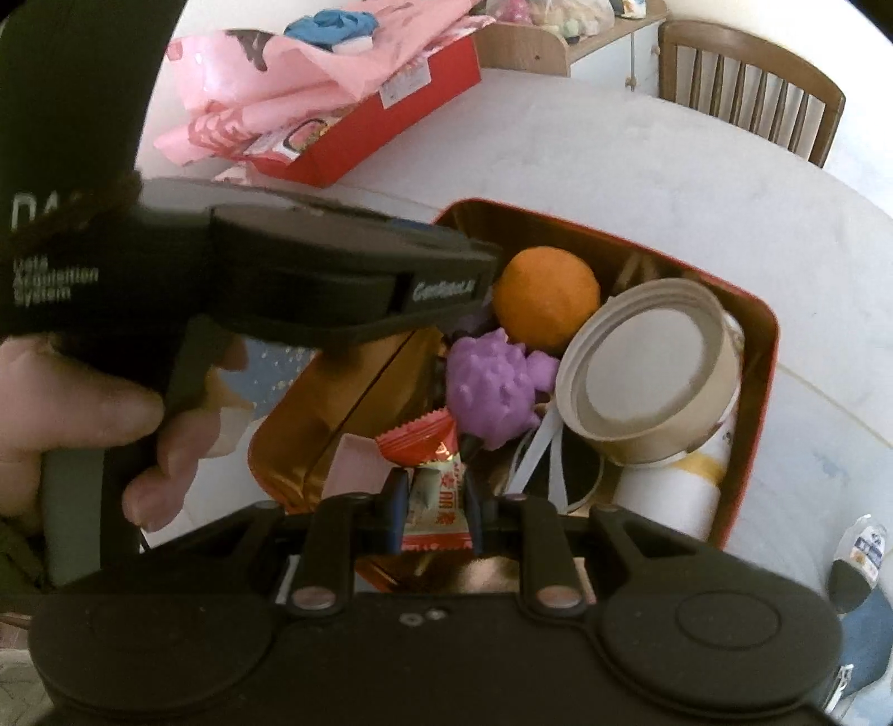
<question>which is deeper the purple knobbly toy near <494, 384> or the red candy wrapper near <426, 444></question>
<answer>the purple knobbly toy</answer>
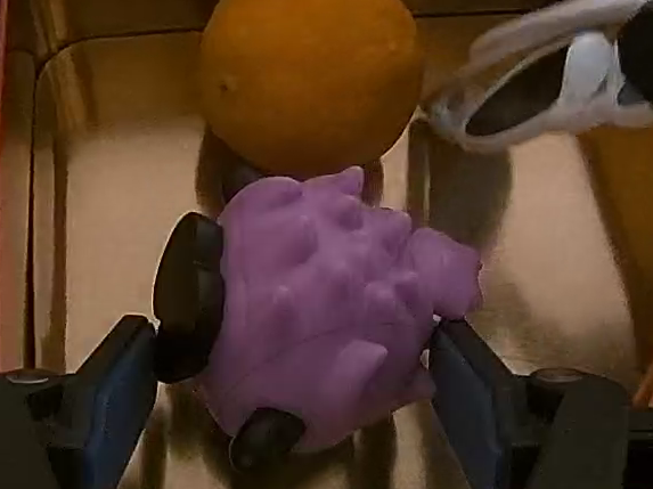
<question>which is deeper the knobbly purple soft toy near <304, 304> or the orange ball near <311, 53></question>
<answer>the orange ball</answer>
